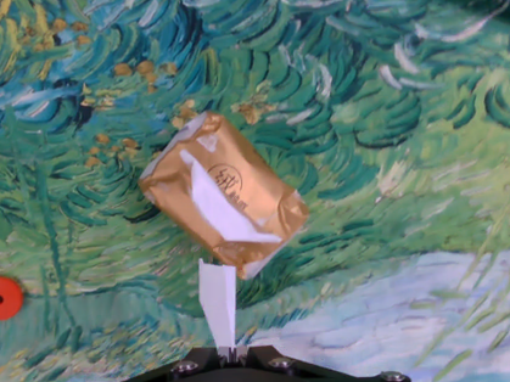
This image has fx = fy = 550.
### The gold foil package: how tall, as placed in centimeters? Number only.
8.4

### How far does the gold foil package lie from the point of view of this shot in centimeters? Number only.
43.8

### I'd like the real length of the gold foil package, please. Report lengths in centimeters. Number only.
13.2

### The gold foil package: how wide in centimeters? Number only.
9.2

